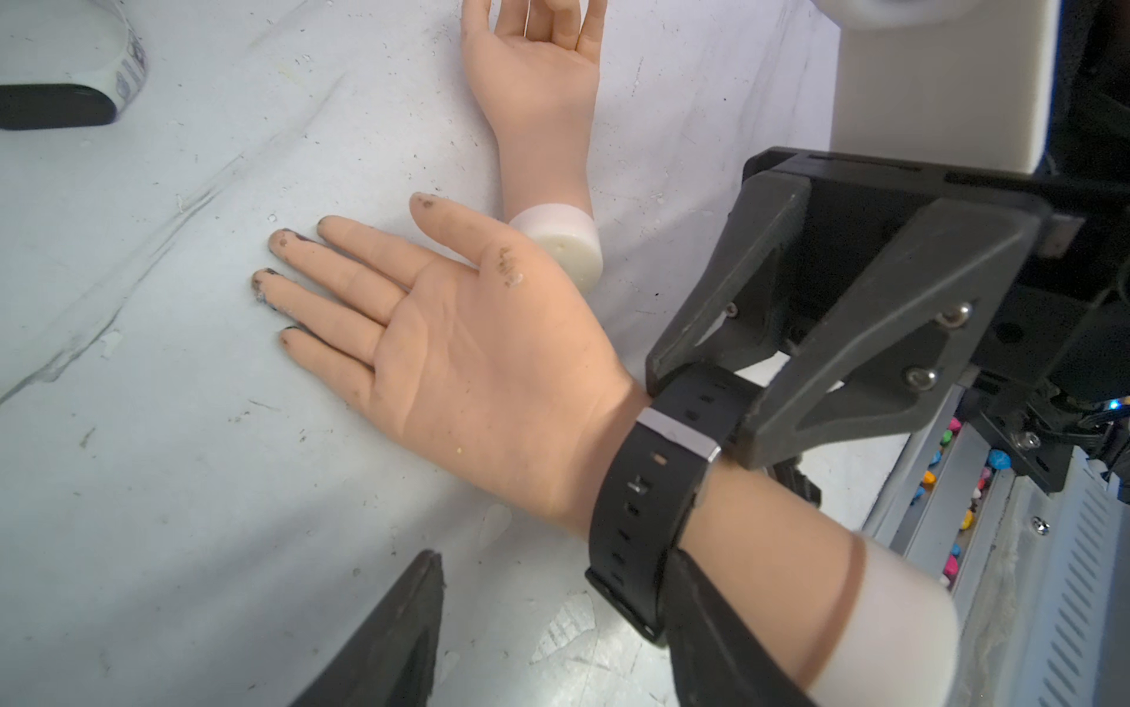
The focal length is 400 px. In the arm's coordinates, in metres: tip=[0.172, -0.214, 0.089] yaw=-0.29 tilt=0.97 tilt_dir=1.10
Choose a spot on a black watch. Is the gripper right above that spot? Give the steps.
Black watch: at (648, 501)
Going straight down, the gripper lands at: (509, 571)
Gap right in the image: about 0.020 m
Gap up in the image: about 0.014 m
Image right, in the arm's axes = (cos(yaw), sin(yaw)) = (cos(-0.29), sin(-0.29)) = (0.958, -0.286)
Image up, in the arm's axes = (-sin(yaw), cos(yaw)) = (0.286, 0.958)
Move = gap right * image right + gap up * image up = 0.020 * (0.958, -0.286) + 0.014 * (0.286, 0.958) = (0.023, 0.008) m
New position = tip + move = (0.172, -0.214) + (0.023, 0.008) = (0.195, -0.206) m
Length of the move = sqrt(0.023^2 + 0.008^2) = 0.024 m
Lined up (within 0.02 m)? 0.024 >= 0.02, so no
